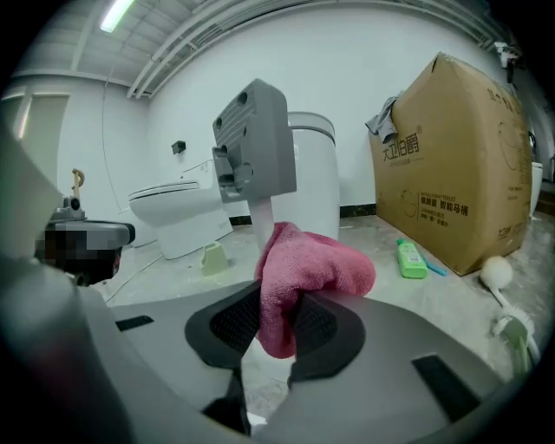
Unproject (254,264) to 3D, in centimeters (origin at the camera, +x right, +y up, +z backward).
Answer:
(-9.8, -19.1, -53.6)

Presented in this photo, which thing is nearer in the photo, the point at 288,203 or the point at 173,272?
the point at 288,203

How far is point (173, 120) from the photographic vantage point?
123.7 centimetres

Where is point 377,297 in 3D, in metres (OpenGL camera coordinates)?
(0.260, -0.201, -0.264)

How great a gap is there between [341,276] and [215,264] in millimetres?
537

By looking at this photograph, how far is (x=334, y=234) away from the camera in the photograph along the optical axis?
1.337 ft

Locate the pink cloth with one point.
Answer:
(303, 278)

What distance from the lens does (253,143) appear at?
7.8 centimetres

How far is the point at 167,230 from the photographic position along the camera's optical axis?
25.93 inches

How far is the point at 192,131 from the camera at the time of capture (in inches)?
47.08

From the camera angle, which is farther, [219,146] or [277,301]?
[219,146]

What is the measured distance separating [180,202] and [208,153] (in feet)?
2.709

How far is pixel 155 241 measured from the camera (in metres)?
1.176

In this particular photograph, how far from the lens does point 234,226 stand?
4.215 feet

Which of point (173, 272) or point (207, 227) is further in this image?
point (207, 227)

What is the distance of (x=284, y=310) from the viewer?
0.088 meters

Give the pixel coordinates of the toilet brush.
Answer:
(497,273)

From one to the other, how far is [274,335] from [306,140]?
0.355 m

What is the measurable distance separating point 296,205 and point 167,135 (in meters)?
2.195
